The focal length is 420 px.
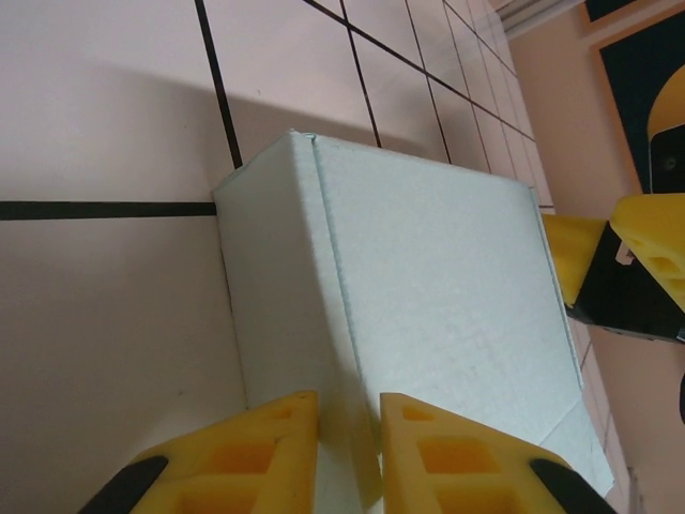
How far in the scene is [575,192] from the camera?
2.116ft

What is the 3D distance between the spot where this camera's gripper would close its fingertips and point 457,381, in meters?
0.042

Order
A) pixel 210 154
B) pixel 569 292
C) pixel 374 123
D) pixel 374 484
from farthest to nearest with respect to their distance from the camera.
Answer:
pixel 569 292 > pixel 374 123 > pixel 210 154 > pixel 374 484

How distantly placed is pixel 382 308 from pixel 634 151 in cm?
66.9

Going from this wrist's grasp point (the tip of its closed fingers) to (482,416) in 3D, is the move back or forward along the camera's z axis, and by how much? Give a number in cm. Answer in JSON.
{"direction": "forward", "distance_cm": 3.2}

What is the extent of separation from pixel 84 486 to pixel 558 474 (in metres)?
0.086

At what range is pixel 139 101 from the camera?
0.113m

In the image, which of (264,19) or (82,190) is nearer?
(82,190)

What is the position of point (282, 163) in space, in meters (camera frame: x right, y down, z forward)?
(-0.014, -0.022, 0.098)

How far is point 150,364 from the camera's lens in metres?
0.099

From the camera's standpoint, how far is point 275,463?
6.3 centimetres

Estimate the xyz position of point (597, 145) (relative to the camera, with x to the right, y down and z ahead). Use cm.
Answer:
(38.4, -17.0, 62.6)

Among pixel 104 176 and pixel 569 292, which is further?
pixel 569 292

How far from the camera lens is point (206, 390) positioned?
0.109m

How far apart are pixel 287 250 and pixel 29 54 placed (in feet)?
0.236

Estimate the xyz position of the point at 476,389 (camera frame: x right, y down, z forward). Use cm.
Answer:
(4.1, 3.9, 12.8)

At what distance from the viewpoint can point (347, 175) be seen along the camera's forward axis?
10.6cm

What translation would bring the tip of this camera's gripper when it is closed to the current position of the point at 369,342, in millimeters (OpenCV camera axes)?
(5, -15, 4)

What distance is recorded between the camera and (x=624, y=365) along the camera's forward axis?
62.2 cm

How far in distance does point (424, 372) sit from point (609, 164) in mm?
656

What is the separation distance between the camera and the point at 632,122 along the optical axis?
603 millimetres

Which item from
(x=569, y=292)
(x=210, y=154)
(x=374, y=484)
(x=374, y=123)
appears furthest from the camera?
(x=569, y=292)

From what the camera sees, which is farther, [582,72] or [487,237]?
[582,72]

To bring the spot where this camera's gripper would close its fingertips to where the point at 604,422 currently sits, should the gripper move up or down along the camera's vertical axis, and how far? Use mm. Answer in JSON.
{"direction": "down", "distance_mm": 182}

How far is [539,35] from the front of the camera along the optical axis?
658 millimetres

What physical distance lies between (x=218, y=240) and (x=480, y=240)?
0.090 meters

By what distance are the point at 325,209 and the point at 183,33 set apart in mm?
81
